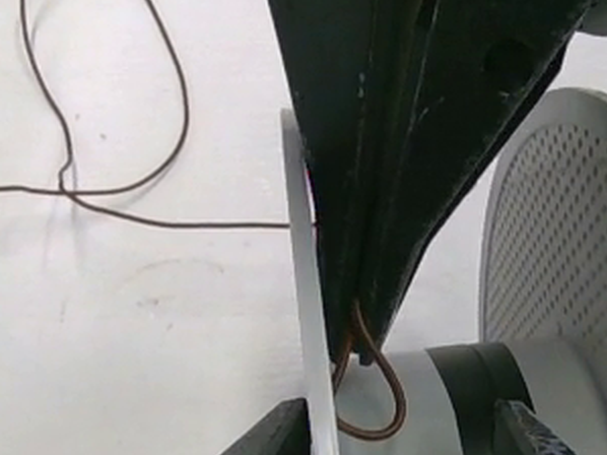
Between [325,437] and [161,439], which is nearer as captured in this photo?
[325,437]

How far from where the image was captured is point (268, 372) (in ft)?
1.024

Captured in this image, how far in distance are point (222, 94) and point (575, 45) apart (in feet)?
0.566

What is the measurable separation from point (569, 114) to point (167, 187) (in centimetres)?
21.3

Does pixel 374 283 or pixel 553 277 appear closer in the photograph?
pixel 374 283

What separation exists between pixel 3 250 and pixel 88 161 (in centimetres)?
5.3

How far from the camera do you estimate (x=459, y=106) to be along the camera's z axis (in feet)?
0.395

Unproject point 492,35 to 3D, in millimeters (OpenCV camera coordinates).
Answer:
(26, -26, 109)

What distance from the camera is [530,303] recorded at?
0.215 meters

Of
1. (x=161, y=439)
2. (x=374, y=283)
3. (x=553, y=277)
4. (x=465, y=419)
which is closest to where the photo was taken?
(x=374, y=283)

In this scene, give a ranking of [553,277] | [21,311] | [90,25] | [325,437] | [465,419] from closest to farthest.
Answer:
[325,437] → [465,419] → [553,277] → [21,311] → [90,25]

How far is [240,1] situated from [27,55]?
0.102m

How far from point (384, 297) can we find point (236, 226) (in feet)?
0.653

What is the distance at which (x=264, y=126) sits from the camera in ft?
1.222

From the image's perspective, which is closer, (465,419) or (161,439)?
(465,419)

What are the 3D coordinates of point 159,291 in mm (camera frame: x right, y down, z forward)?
(-58, 27, 333)

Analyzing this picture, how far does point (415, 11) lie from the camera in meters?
0.114

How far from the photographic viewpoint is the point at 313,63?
126mm

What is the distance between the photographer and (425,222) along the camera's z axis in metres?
0.137

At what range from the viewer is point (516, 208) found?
0.216 m

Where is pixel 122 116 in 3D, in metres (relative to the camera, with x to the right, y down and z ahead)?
(-0.080, -0.048, 0.379)

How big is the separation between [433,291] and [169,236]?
0.370ft

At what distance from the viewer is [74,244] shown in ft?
1.134
